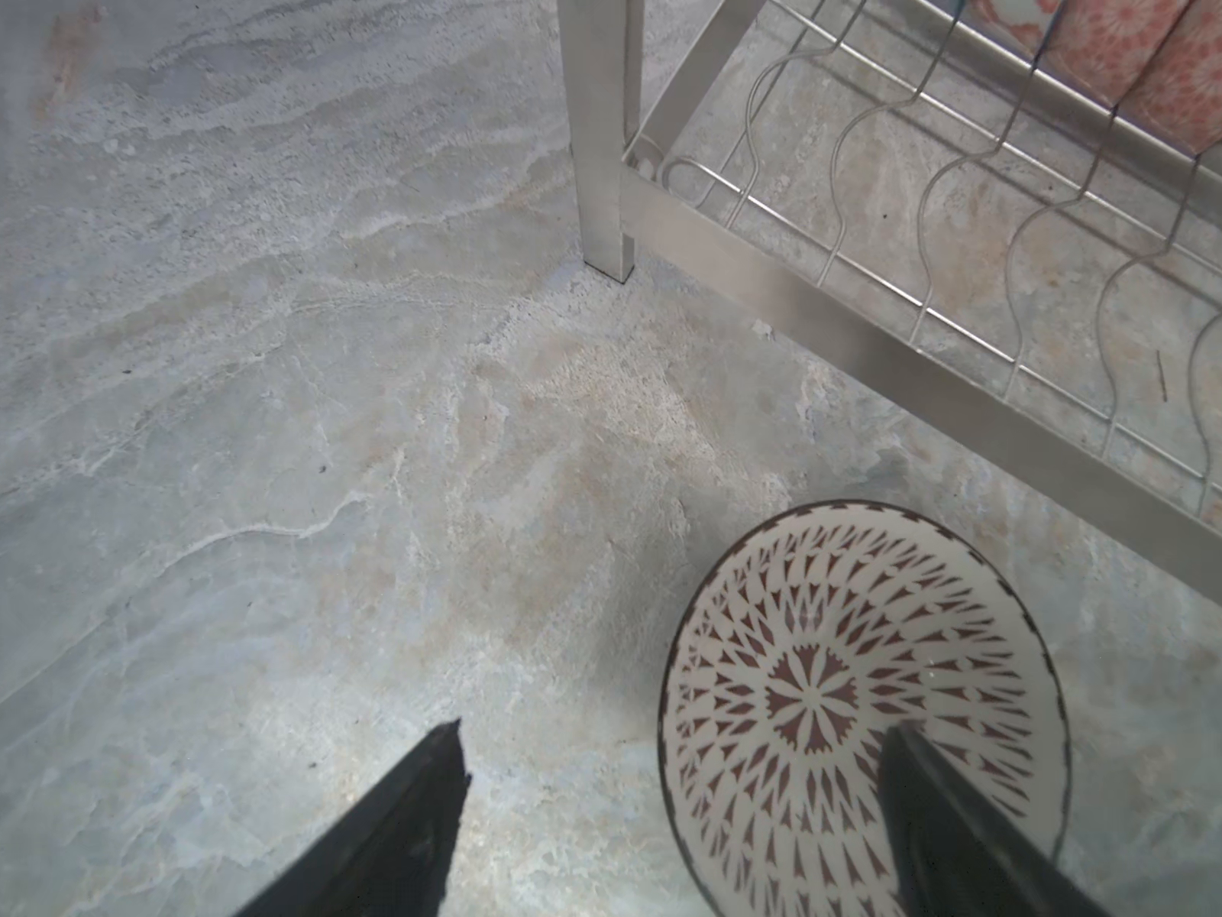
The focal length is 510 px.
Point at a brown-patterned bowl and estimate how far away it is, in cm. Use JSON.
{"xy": [803, 634], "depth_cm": 18.8}
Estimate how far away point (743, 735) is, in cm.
17.7
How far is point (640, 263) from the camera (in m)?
0.225
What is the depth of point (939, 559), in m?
0.160
